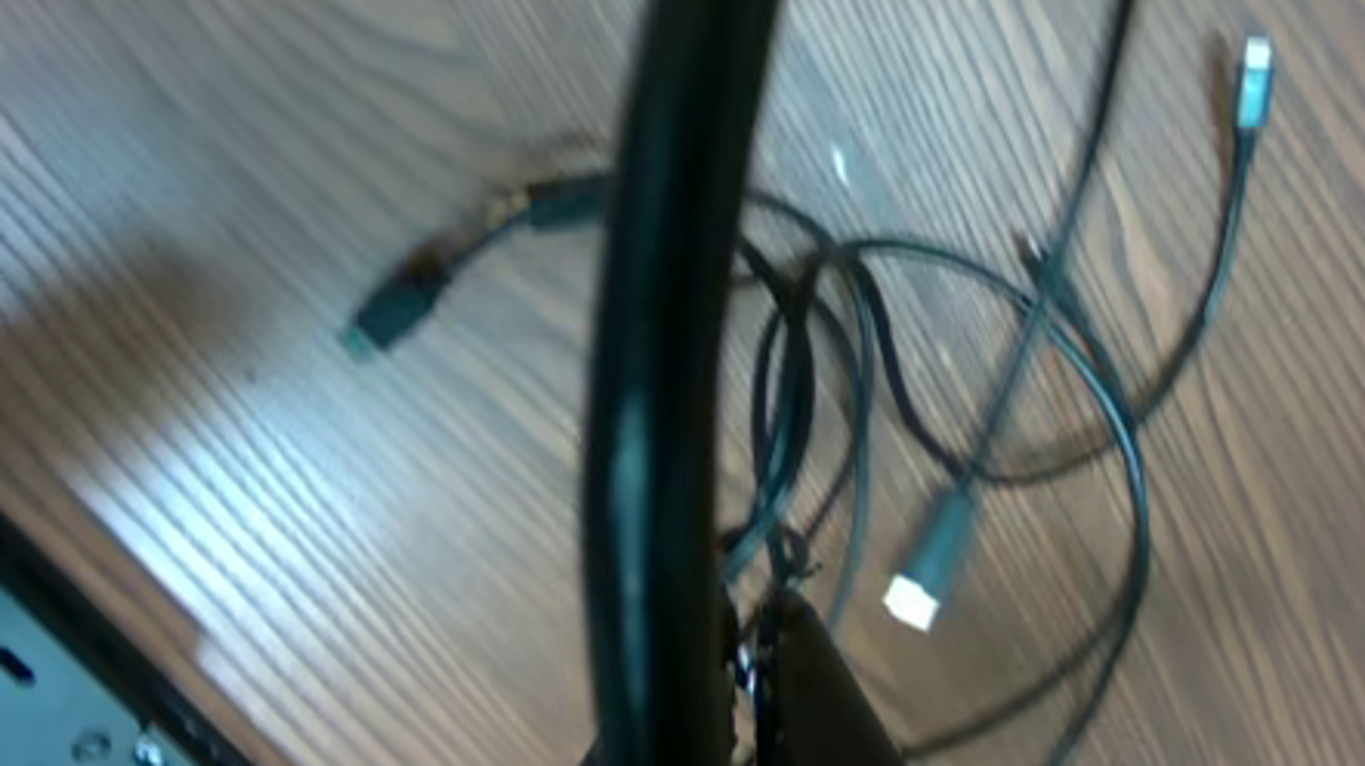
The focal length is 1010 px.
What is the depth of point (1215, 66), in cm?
34.4
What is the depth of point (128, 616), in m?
0.33
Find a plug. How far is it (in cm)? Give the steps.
Pixel: (915, 597)
Opposite edges: (902, 621), (968, 489)
Size in pixels = sqrt((968 - 902)**2 + (621 - 489)**2) = 148 px
Physical size ~ 5.8 cm
Distance = focal length * physical size / size in pixels = 1010 * 5.8 / 148 = 39.6 cm
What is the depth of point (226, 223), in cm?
30.5
